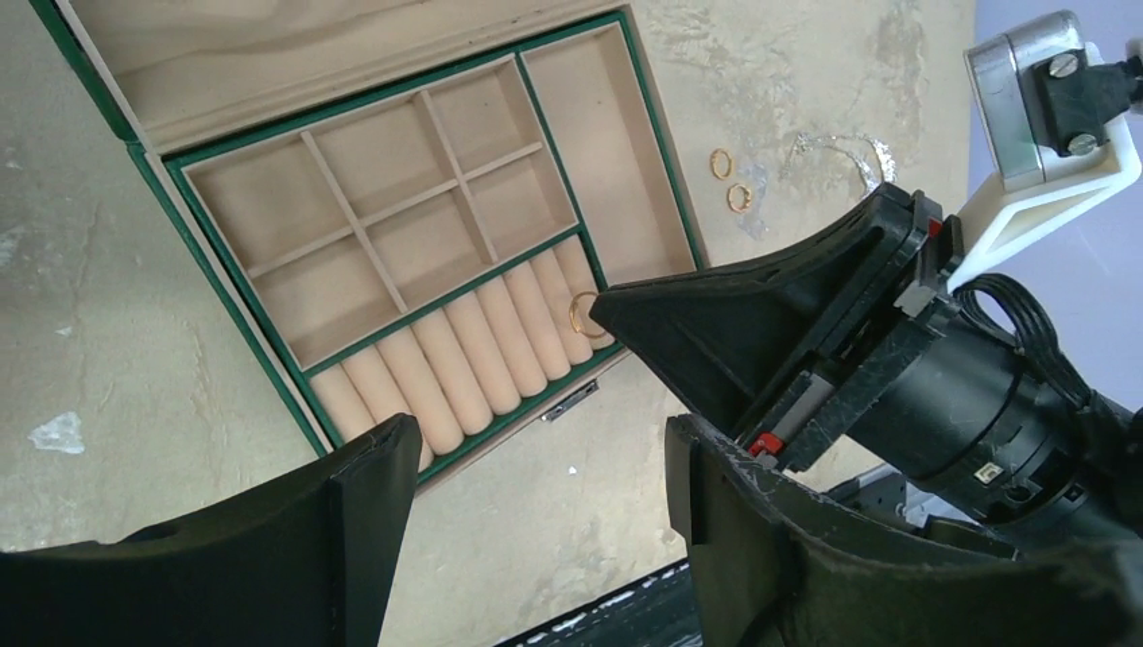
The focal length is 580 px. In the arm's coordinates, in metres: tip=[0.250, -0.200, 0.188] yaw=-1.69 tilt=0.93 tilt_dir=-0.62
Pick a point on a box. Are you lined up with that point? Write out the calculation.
Box: pixel (402, 154)
Spot straight below the gripper: (405, 372)
Gap right in the image ≈ 0.001 m
Gap up in the image ≈ 0.095 m
Image right, in the arm's axes = (cos(yaw), sin(yaw)) = (cos(-1.69), sin(-1.69)) = (-0.119, -0.993)
Image up, in the arm's axes = (-sin(yaw), cos(yaw)) = (0.993, -0.119)
Move = gap right * image right + gap up * image up = 0.001 * (-0.119, -0.993) + 0.095 * (0.993, -0.119) = (0.094, -0.012) m
New position = tip + move = (0.250, -0.200) + (0.094, -0.012) = (0.344, -0.212) m
Distance to move = sqrt(0.094^2 + (-0.012)^2) = 0.095 m
Lined up (within 0.02 m)? 0.095 >= 0.02, so no
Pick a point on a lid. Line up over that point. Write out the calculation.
Lid: pixel (212, 66)
Spot straight below the gripper: (405, 372)
Gap right in the image ≈ -0.071 m
Gap up in the image ≈ 0.110 m
Image right, in the arm's axes = (cos(yaw), sin(yaw)) = (cos(-1.69), sin(-1.69)) = (-0.119, -0.993)
Image up, in the arm's axes = (-sin(yaw), cos(yaw)) = (0.993, -0.119)
Move = gap right * image right + gap up * image up = -0.071 * (-0.119, -0.993) + 0.110 * (0.993, -0.119) = (0.118, 0.057) m
New position = tip + move = (0.250, -0.200) + (0.118, 0.057) = (0.368, -0.143) m
Distance to move = sqrt(0.118^2 + 0.057^2) = 0.131 m
Already lined up (within 0.02 m)? 0.131 >= 0.02, so no
